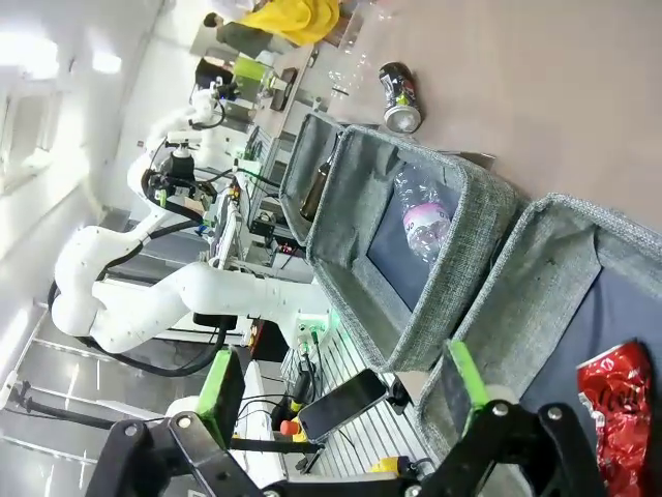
Tell me the distance from the camera to the spot at (345, 346).
Answer:
86.7 centimetres.
Which one is more in the foreground, the spot at (284, 415) or the spot at (38, 235)?
Answer:
The spot at (284, 415).
The spot at (391, 156): less than 100 centimetres from camera? True or false?
Answer:
True.
Between the spot at (567, 300) and the spot at (43, 103), which is nearer the lens?
Answer:
The spot at (567, 300).
